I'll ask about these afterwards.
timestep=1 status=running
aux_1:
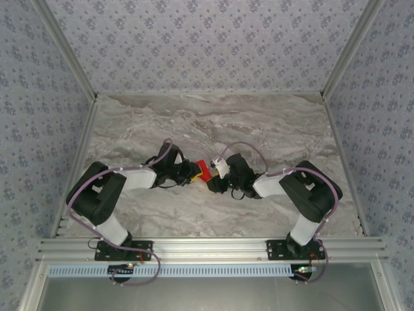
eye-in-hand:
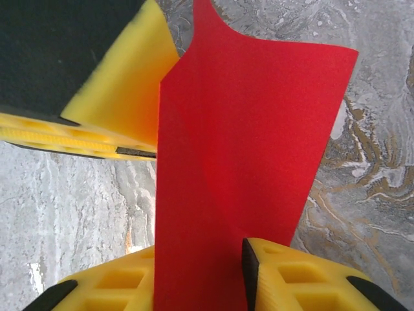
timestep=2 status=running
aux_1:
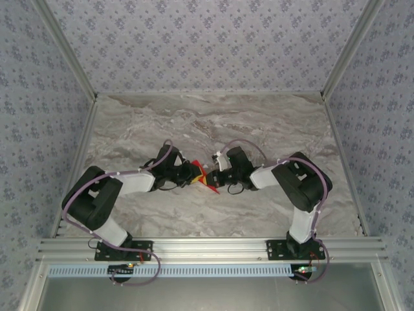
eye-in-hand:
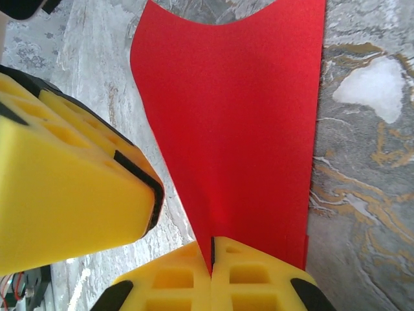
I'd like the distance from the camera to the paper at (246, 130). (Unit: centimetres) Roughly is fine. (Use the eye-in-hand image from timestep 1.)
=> 12 cm
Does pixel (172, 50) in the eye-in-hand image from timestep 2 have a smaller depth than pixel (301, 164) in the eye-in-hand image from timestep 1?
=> nope
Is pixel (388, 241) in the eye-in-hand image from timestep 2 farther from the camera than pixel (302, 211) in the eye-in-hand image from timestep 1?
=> nope
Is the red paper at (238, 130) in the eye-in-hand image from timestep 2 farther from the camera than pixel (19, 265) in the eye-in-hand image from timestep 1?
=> nope
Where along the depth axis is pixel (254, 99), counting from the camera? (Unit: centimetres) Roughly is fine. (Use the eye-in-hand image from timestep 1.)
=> 13 cm
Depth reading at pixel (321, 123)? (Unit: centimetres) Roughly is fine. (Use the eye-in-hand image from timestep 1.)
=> 11 cm
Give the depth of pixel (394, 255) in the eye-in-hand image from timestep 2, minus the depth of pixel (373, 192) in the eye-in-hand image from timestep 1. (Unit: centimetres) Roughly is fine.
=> -3 cm
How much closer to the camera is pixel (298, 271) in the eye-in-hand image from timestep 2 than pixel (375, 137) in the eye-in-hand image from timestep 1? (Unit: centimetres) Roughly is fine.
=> 4 cm
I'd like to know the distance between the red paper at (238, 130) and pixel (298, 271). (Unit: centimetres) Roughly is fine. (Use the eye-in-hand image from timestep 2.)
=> 6 cm
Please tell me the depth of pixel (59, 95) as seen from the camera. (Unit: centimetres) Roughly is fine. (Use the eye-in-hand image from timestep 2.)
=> 10 cm
